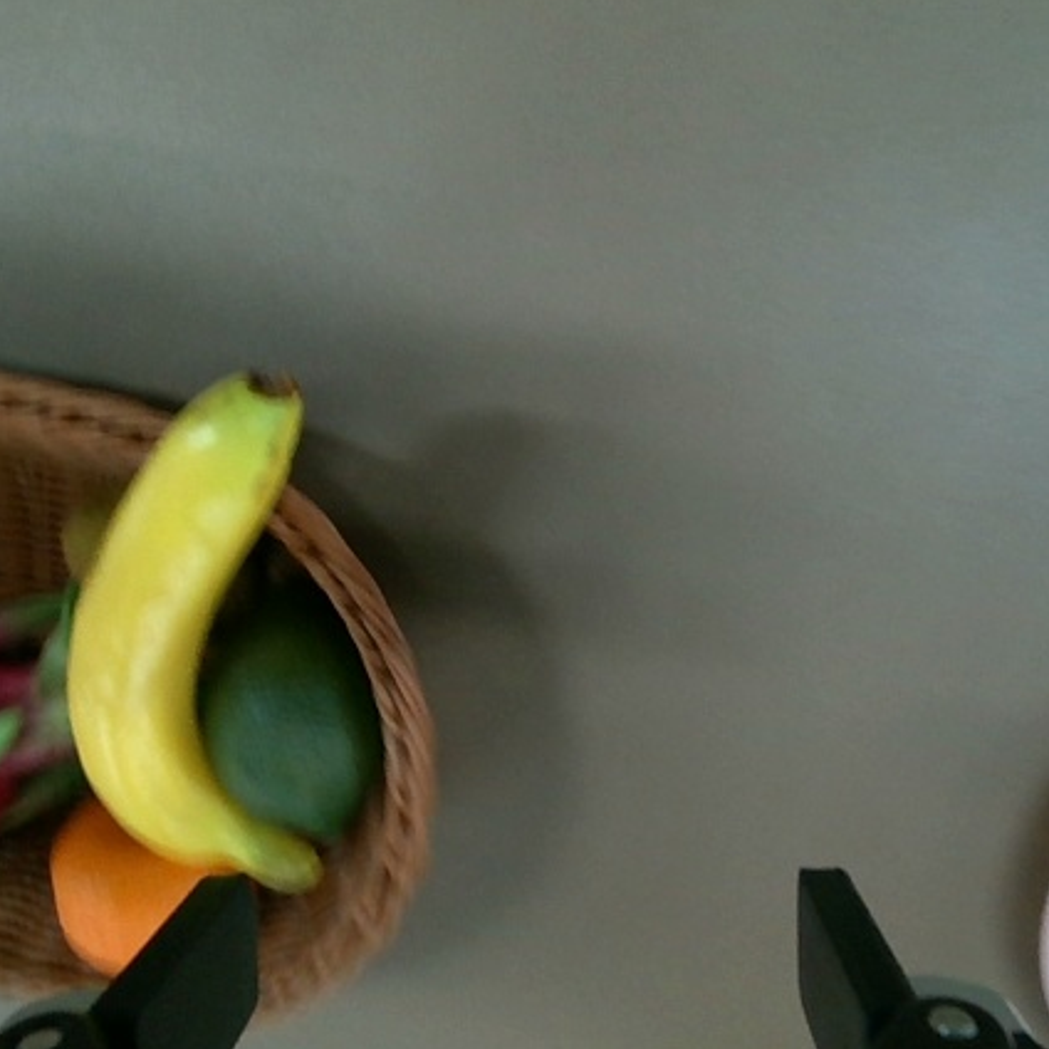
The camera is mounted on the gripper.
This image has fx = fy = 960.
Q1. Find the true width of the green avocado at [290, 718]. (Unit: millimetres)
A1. about 59 mm

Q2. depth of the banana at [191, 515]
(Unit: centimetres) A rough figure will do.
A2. about 28 cm

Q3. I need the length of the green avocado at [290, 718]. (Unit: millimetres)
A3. about 90 mm

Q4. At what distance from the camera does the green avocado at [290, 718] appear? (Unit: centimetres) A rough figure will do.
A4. about 32 cm

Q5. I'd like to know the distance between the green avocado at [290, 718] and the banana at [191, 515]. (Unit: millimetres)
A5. about 80 mm

